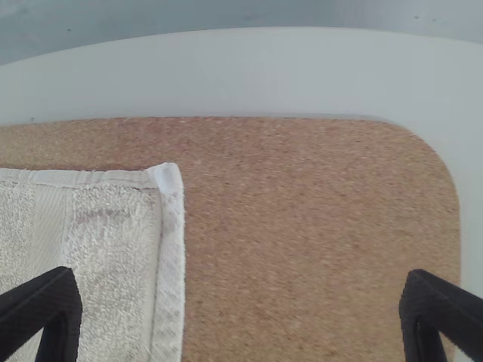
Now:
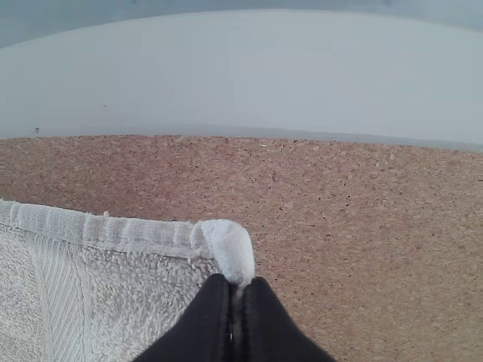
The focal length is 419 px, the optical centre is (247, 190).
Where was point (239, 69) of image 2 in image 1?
[173, 70]
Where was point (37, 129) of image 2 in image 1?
[32, 118]
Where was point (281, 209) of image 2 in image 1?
[192, 165]
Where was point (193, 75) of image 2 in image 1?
[141, 76]
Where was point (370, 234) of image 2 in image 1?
[259, 182]
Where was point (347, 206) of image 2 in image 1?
[241, 162]
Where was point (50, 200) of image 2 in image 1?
[38, 166]
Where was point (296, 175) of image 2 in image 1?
[204, 141]
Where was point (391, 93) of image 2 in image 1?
[284, 79]
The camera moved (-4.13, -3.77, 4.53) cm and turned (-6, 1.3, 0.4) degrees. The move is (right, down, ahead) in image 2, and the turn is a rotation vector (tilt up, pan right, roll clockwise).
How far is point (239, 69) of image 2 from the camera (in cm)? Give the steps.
In image 1: (173, 70)
Lens distortion: too large to triangulate
Depth ≈ 15.6 cm
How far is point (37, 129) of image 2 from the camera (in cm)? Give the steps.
In image 1: (32, 118)
Lens distortion: too large to triangulate
Depth ≈ 16.6 cm
